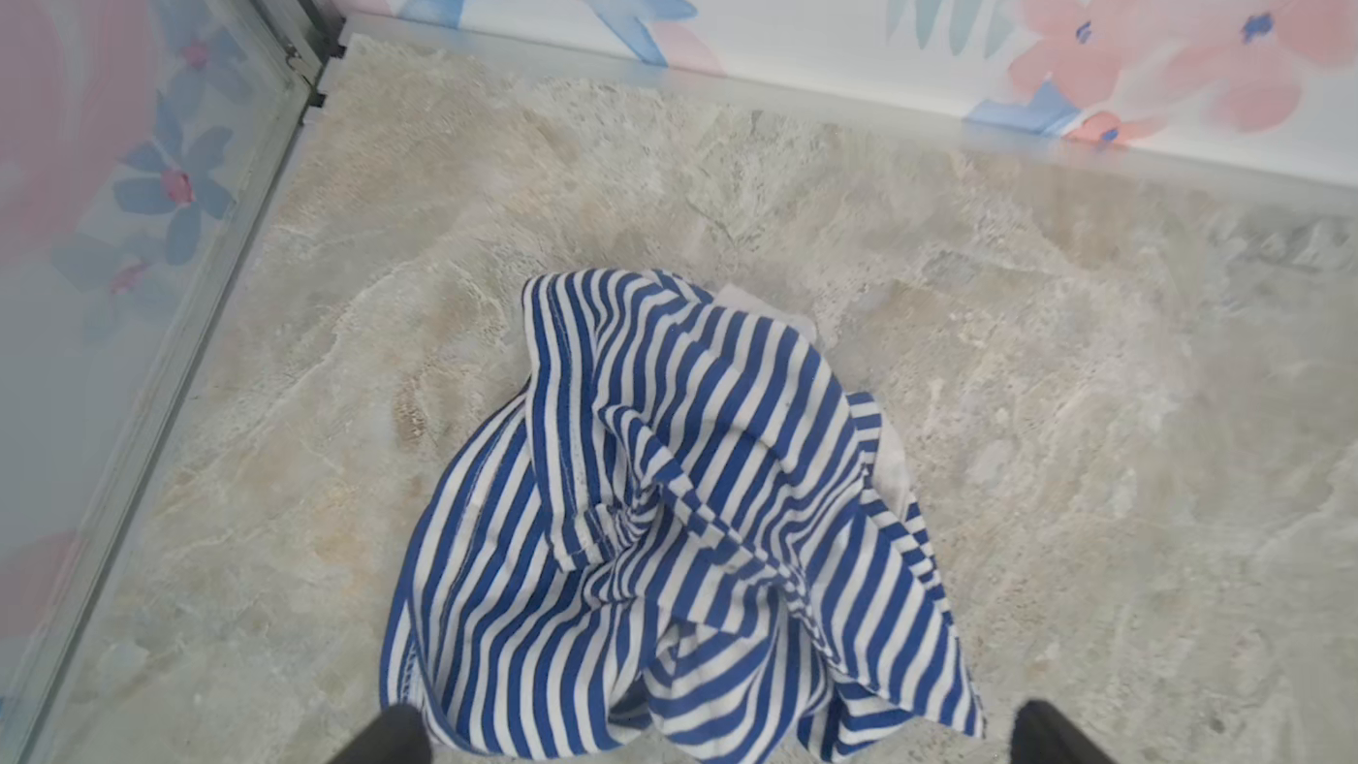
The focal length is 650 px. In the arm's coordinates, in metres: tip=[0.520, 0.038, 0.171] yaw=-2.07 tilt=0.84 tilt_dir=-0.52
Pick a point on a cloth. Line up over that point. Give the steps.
Cloth: at (669, 534)
Spot straight below the gripper: (705, 686)
Error right in the image ≈ -0.010 m
Error up in the image ≈ 0.038 m
Image right, in the arm's axes = (cos(yaw), sin(yaw)) = (cos(-2.07), sin(-2.07)) = (-0.479, -0.878)
Image up, in the arm's axes = (-sin(yaw), cos(yaw)) = (0.878, -0.479)
Move = error right · image right + error up · image up = -0.010 · (-0.479, -0.878) + 0.038 · (0.878, -0.479) = (0.038, -0.009) m
New position = tip + move = (0.520, 0.038) + (0.038, -0.009) = (0.558, 0.029) m
Length of the move = √(0.038² + (-0.009)²) = 0.039 m
Lined up to begin with (within 0.02 m)? 0.039 ≥ 0.02, so no
